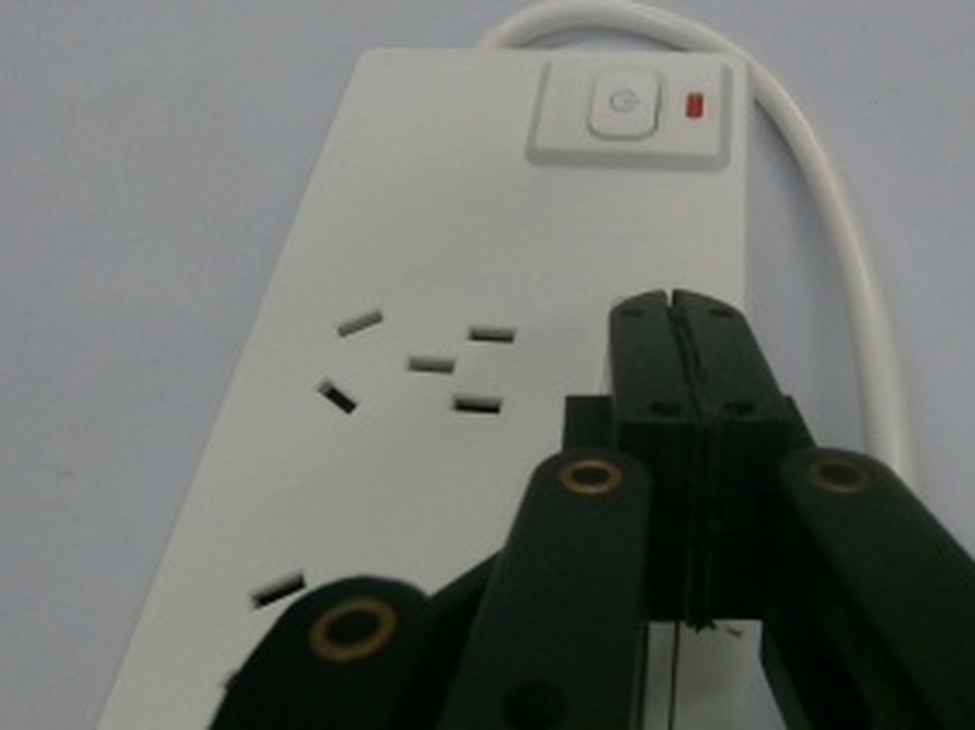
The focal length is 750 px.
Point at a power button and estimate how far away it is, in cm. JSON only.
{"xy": [625, 108], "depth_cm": 14.6}
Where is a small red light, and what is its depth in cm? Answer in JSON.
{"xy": [694, 105], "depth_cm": 14.6}
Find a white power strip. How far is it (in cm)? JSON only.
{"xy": [497, 249], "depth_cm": 13.5}
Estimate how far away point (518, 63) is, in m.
0.16
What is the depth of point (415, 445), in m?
0.12
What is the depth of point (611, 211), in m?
0.14
